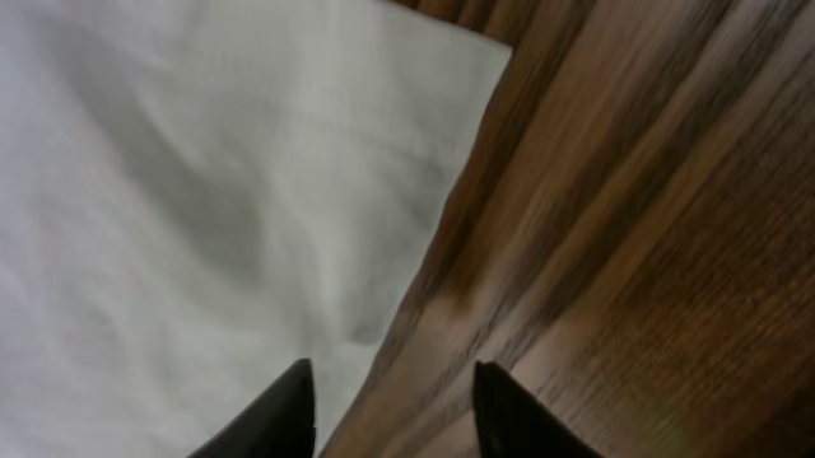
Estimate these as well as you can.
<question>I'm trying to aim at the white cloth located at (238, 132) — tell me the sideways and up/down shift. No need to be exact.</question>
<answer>Left: 38 mm, up: 52 mm</answer>
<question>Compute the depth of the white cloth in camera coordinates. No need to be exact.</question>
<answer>94 mm</answer>
